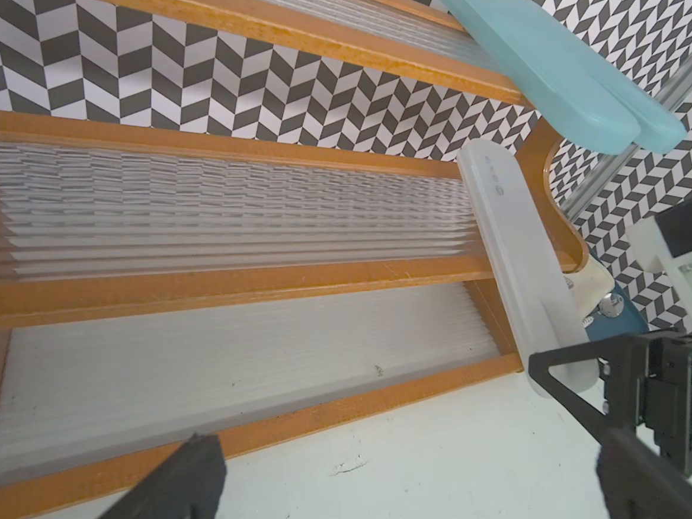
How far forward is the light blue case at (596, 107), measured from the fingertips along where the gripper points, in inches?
7.3 inches.
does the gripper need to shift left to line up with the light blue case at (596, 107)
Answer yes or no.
No.
